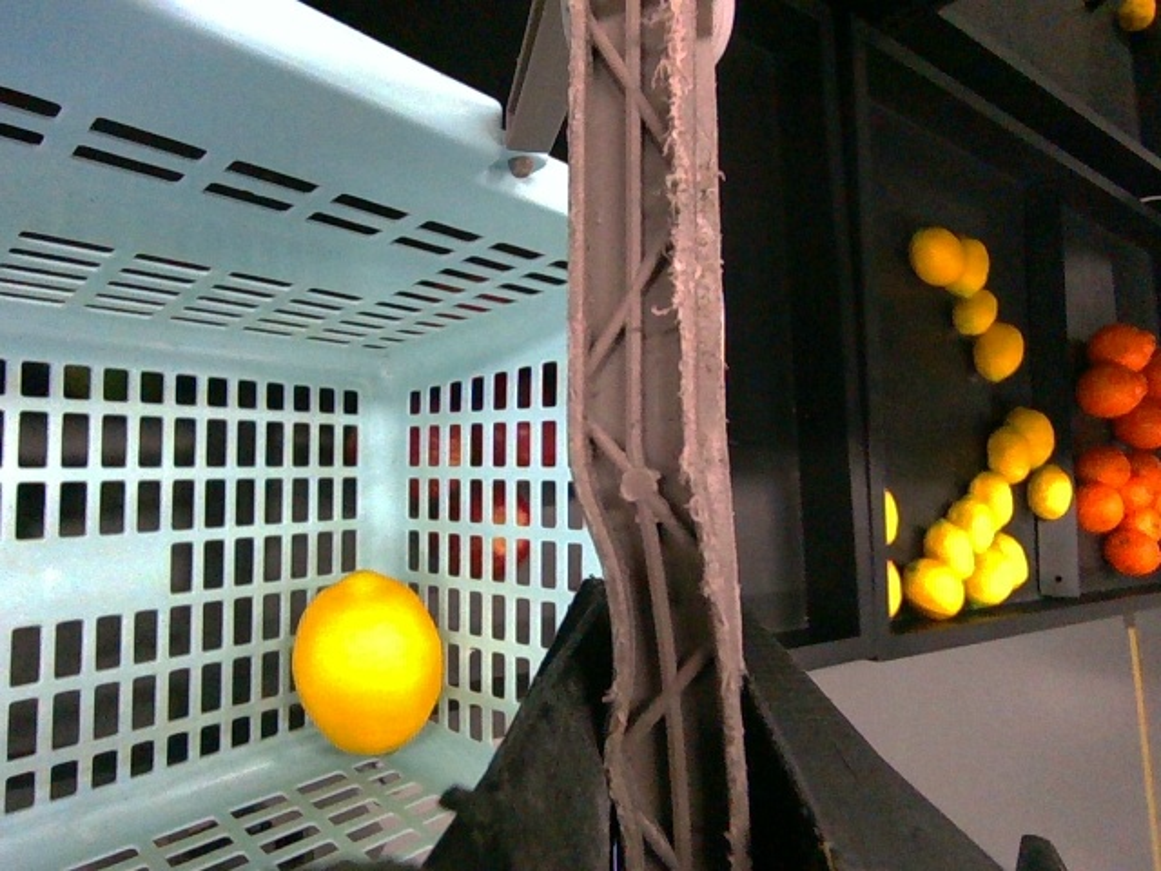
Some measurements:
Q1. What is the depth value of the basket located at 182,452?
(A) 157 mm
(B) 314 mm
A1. (B) 314 mm

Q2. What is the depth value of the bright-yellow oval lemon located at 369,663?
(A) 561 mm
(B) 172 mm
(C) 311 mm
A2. (C) 311 mm

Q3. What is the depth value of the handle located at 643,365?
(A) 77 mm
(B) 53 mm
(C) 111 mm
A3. (A) 77 mm

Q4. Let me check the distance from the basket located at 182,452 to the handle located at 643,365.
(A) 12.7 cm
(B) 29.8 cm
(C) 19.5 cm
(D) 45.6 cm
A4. (B) 29.8 cm

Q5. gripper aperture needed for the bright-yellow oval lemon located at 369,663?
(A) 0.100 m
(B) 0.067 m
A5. (B) 0.067 m

